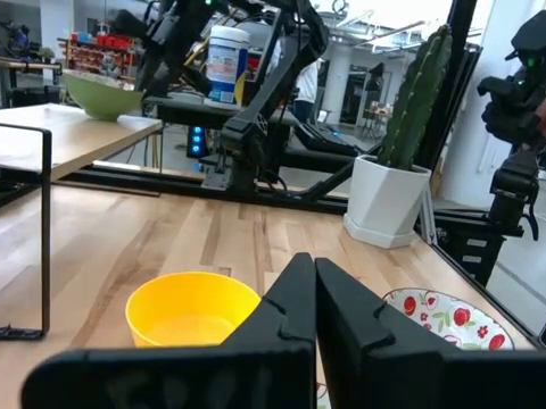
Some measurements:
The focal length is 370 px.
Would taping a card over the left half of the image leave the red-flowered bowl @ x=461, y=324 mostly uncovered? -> yes
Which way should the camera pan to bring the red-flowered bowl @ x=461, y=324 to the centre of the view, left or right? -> right
